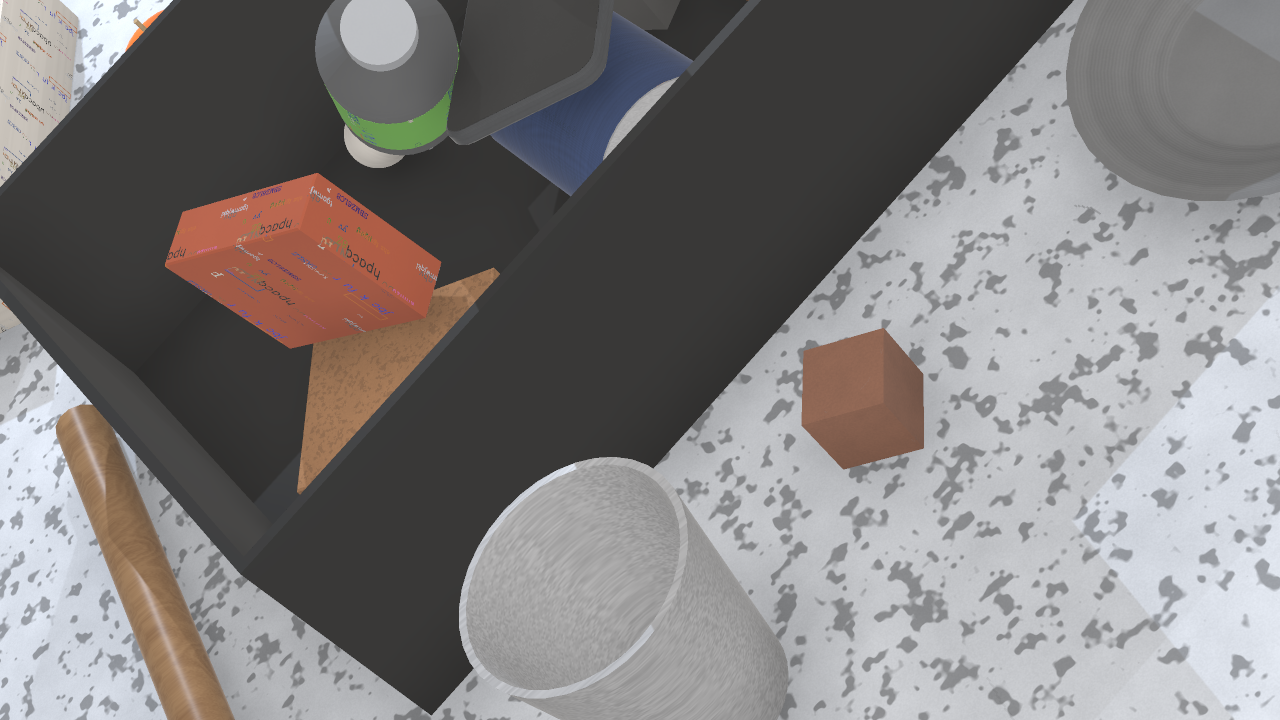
closest between the cup located at (603,593) and the spot at pixel (97,64) ... The cup located at (603,593).
the bottle located at (389,70) depth from viewpoint ... 40.5 inches.
the box located at (304,262) depth from viewpoint ... 41.2 inches.
